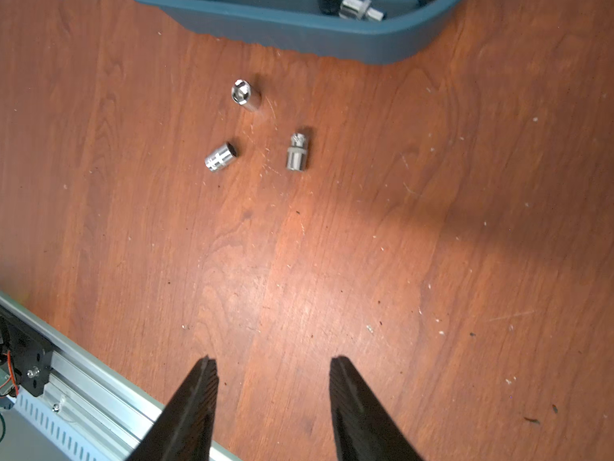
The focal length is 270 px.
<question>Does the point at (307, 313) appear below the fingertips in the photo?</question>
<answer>no</answer>
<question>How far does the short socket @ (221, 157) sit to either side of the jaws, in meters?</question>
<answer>left 0.048 meters</answer>
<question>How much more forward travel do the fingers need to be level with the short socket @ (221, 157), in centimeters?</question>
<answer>15.9 centimeters</answer>
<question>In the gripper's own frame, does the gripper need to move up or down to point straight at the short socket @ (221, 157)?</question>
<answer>up</answer>
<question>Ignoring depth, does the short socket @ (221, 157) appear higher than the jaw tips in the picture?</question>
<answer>yes</answer>
